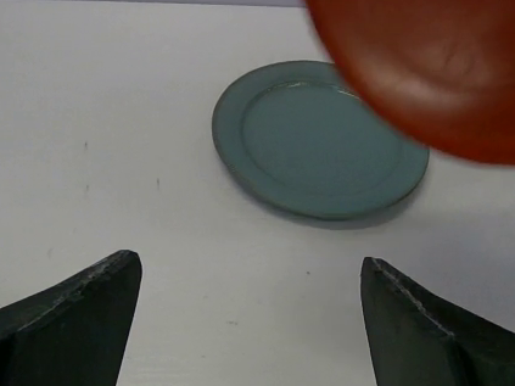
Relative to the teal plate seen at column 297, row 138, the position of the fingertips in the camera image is lower.
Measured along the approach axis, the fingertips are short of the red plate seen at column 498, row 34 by 4 in.
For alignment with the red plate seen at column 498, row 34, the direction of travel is right.
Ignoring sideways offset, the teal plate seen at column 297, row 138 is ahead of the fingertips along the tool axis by 11 in.
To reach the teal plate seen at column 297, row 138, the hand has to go right.
